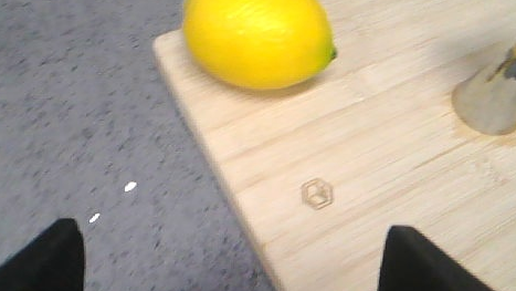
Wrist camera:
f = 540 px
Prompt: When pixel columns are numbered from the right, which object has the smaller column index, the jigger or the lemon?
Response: the jigger

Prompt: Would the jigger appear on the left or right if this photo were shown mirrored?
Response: left

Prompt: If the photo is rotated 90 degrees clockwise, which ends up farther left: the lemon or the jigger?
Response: the jigger

